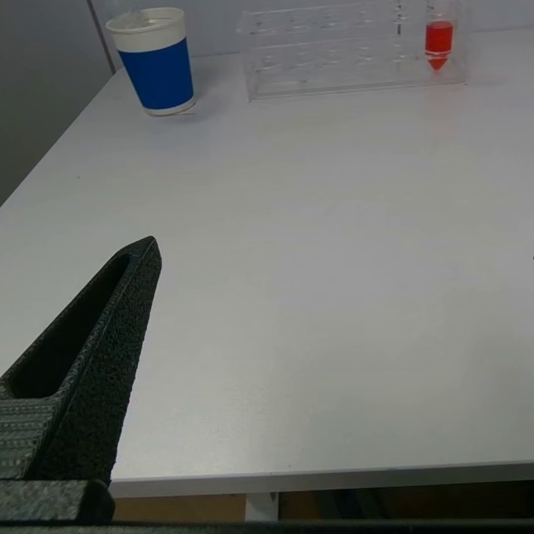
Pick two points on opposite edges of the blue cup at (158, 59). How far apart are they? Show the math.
True span ≈ 6.9 cm
Edges: (123, 64), (189, 55)
Span in the image = √((189 − 123)² + (64 − 55)²) = 67 px
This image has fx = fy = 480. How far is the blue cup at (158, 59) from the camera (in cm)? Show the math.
Distance from the camera = focal length × true span / span in the image = 480 × 6.9 / 67 = 49.4 cm
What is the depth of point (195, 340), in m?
0.28
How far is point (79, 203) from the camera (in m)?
0.41
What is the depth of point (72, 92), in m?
0.77
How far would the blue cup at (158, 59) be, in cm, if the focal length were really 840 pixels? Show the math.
Distance from the camera = focal length × true span / span in the image = 840 × 6.9 / 67 = 86.5 cm
